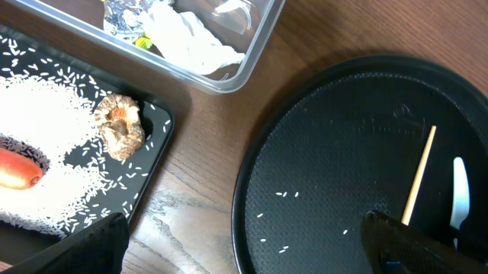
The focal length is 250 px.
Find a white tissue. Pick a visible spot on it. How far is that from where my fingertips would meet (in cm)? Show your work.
Where the fingertips would meet: pixel (243, 224), depth ≈ 9.5 cm
White tissue: pixel (192, 49), depth ≈ 24.5 cm
Ahead = object depth - fingertip depth = 24.5 - 9.5 = 15.0 cm
Right of the fingertips ≈ -5.2 cm
Down from the fingertips ≈ -12.1 cm
Straight-line distance = sqrt(ahead^2 + right^2 + down^2) = sqrt(15.0^2 + (-5.2)^2 + (-12.1)^2) = 20.0 cm
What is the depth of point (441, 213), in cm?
30.2
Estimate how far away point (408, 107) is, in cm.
29.7
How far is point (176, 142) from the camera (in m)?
0.27
